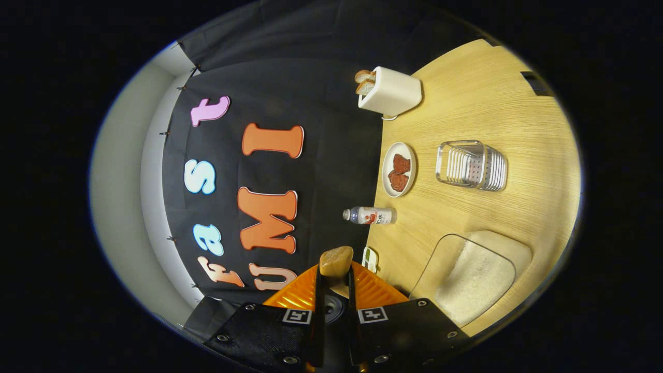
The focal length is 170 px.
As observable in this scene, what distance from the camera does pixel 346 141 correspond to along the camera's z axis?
0.739 metres

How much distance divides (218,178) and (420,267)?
0.930m

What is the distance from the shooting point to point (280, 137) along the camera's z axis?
69.9cm

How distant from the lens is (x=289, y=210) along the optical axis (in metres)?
0.765

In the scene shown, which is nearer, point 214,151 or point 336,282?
point 336,282

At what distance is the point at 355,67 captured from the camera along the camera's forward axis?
644 millimetres

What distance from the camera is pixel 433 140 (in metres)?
0.365

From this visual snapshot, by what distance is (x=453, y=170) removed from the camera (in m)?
0.281

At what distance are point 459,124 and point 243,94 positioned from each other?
2.957 feet

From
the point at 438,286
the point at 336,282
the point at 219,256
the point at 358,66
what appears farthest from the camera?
the point at 219,256

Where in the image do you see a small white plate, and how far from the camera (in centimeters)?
(389, 158), 59.0 centimeters

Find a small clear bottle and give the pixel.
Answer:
(369, 215)

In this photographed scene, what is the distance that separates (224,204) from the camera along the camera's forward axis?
71.7 centimetres

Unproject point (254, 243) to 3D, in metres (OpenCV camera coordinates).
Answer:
(-0.411, 0.318, 0.764)

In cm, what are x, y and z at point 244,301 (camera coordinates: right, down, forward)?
(-66.3, 94.4, 83.7)

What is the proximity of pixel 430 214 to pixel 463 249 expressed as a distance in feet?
0.496

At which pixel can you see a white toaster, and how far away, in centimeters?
(392, 92), 35.3 centimeters

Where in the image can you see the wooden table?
[497,92]

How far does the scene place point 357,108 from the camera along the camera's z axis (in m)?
0.710

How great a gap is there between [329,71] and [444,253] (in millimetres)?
954

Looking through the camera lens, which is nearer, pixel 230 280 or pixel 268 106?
pixel 268 106
